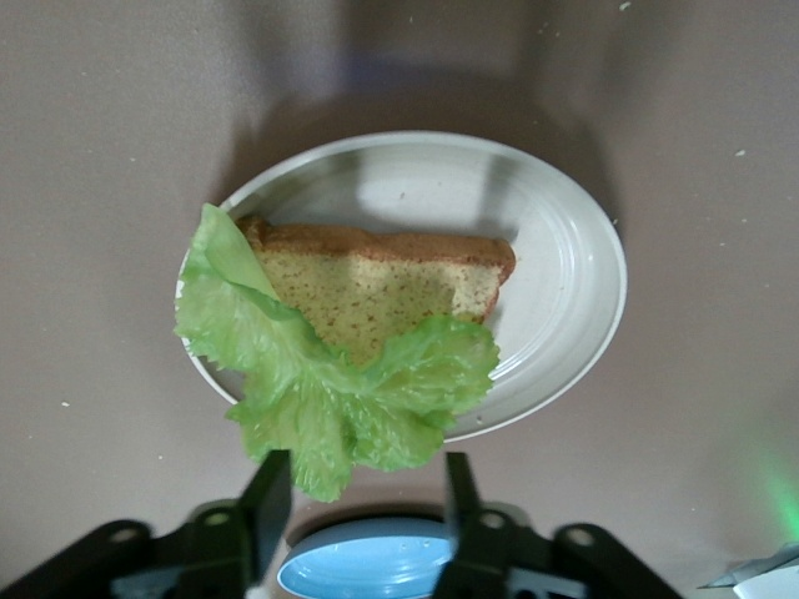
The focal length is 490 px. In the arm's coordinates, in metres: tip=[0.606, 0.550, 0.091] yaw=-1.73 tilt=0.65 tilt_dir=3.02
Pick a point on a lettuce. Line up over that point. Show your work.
Lettuce: pixel (338, 398)
Spot straight below the gripper: (371, 333)
Offset right in the image: about -0.016 m
Offset up in the image: about -0.022 m
Image right, in the arm's axes = (cos(yaw), sin(yaw)) = (cos(-1.73), sin(-1.73)) = (-0.159, -0.987)
Image up, in the arm's axes = (-sin(yaw), cos(yaw)) = (0.987, -0.159)
Move = offset right * image right + offset up * image up = -0.016 * (-0.159, -0.987) + (-0.022) * (0.987, -0.159) = (-0.019, 0.019) m
New position = tip + move = (0.606, 0.550) + (-0.019, 0.019) = (0.587, 0.569) m
Length of the move = sqrt((-0.019)^2 + 0.019^2) = 0.027 m
Lined up to begin with (within 0.02 m)? 0.027 >= 0.02, so no
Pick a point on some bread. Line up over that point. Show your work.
Bread: pixel (375, 282)
Spot straight below the gripper: (371, 333)
Offset right in the image: about 0.003 m
Offset up in the image: about 0.027 m
Image right, in the arm's axes = (cos(yaw), sin(yaw)) = (cos(-1.73), sin(-1.73)) = (-0.159, -0.987)
Image up, in the arm's axes = (-sin(yaw), cos(yaw)) = (0.987, -0.159)
Move = offset right * image right + offset up * image up = 0.003 * (-0.159, -0.987) + 0.027 * (0.987, -0.159) = (0.026, -0.007) m
New position = tip + move = (0.606, 0.550) + (0.026, -0.007) = (0.632, 0.543) m
Length of the move = sqrt(0.026^2 + (-0.007)^2) = 0.027 m
Lined up to begin with (within 0.02 m)? 0.027 >= 0.02, so no
